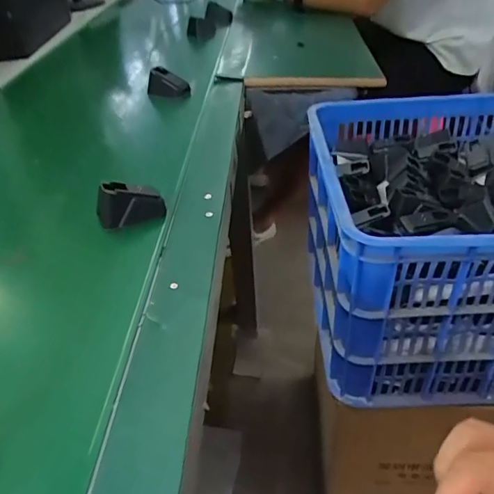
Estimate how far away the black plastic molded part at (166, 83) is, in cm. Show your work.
Edges: (147, 86), (190, 87)
Actual size ~ 7.4 cm
Apparent size = sqrt((190 - 147)**2 + (87 - 86)**2) = 43 px
Focal length ~ 470 px
Depth = focal length * actual size / apparent size = 470 * 7.4 / 43 = 80.9 cm
